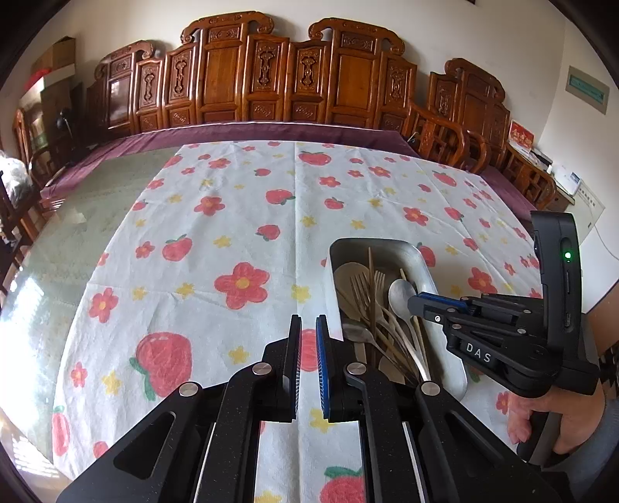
distance from camera to the surface at (452, 100)? (in cm) Number only.
98.5
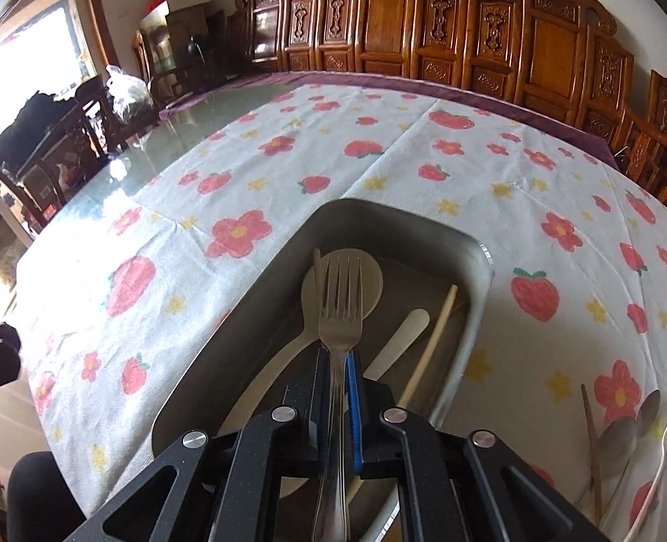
distance from camera to the surface at (212, 392)? (in cm) Number only.
14.7
